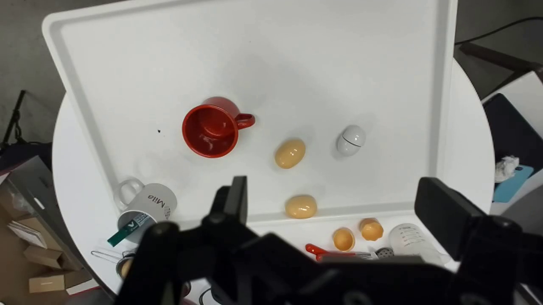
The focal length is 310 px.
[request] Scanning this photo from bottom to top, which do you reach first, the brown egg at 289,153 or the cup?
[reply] the cup
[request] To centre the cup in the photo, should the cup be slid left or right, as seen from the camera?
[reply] right
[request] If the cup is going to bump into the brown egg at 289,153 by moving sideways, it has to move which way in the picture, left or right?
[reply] right
